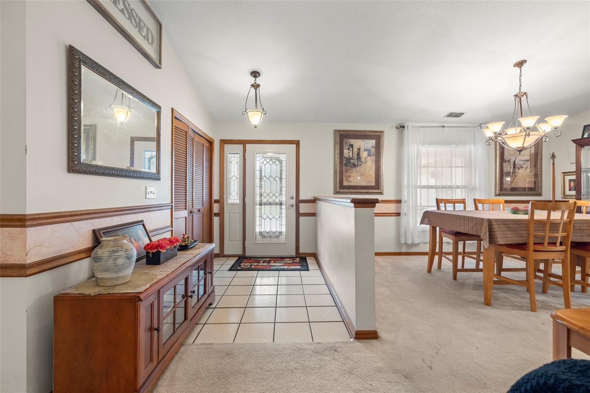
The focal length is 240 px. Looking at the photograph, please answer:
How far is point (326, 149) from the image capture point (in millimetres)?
4340

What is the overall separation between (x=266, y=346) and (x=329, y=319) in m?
0.64

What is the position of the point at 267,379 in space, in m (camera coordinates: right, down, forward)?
(-0.16, 1.10, 1.43)

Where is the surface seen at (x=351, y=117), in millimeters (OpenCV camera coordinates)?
(991, -1383, 4145)

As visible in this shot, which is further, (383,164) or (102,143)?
(383,164)

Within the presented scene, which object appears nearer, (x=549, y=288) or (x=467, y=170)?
(x=549, y=288)

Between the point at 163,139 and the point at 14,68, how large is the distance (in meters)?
1.35

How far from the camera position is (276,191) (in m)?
4.27

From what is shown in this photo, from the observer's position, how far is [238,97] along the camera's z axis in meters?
3.60

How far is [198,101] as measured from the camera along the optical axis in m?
3.47

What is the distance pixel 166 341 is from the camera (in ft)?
4.98

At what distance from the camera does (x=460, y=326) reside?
197 cm

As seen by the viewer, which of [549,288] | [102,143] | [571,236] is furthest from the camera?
[549,288]

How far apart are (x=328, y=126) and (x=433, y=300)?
311 centimetres

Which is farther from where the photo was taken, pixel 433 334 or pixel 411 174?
pixel 411 174

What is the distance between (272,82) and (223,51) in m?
0.75

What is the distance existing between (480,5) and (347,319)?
3.11m

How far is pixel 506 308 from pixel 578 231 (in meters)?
1.04

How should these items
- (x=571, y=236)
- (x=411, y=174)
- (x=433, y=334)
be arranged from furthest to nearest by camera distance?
(x=411, y=174), (x=571, y=236), (x=433, y=334)

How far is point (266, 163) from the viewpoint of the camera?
427cm

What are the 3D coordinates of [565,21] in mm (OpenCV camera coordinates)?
(2696, -1738, 2371)

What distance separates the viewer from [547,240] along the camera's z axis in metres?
2.23

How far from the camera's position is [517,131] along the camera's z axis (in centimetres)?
272
